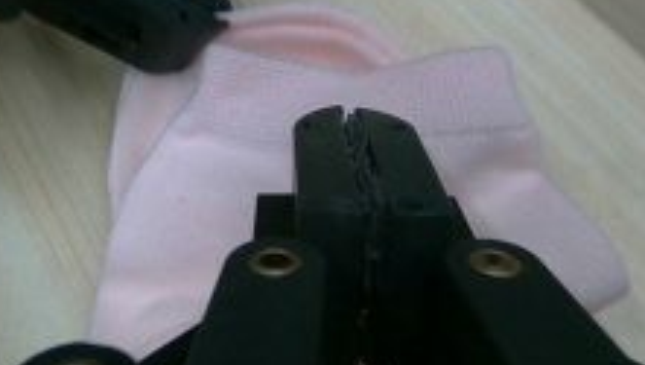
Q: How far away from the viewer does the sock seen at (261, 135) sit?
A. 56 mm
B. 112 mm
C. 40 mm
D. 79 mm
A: B
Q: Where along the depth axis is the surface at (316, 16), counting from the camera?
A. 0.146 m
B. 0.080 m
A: A
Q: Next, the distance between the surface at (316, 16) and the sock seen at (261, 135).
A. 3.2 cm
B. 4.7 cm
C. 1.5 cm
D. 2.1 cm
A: B
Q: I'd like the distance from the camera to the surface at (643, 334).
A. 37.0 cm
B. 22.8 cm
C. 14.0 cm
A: C
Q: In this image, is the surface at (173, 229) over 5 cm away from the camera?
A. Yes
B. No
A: A
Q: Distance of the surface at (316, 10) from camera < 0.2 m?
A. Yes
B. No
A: A
